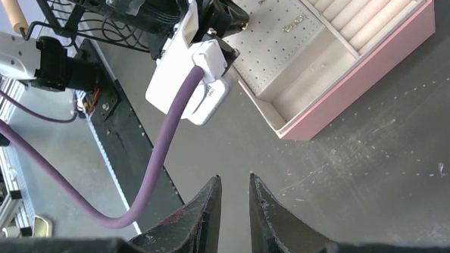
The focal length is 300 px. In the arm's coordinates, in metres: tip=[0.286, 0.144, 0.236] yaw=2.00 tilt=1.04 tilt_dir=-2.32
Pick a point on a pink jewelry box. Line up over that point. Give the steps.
Pink jewelry box: pixel (335, 22)
Going straight down, the gripper lands at: (344, 170)
Error right in the image ≈ 0.010 m, ignoring height (the point only appears left of the landing spot because of the viewpoint)
Error up in the image ≈ 0.143 m
Image right, in the arm's axes = (cos(yaw), sin(yaw)) = (cos(2.00), sin(2.00)) = (-0.416, 0.909)
Image up, in the arm's axes = (-sin(yaw), cos(yaw)) = (-0.909, -0.416)
Move = error right · image right + error up · image up = 0.010 · (-0.416, 0.909) + 0.143 · (-0.909, -0.416) = (-0.134, -0.050) m
Goal = tip + move = (0.286, 0.144) + (-0.134, -0.050) = (0.152, 0.094) m
Distance to move = √((-0.134)² + (-0.050)²) = 0.143 m
Lined up already (within 0.02 m)? 0.143 ≥ 0.02, so no
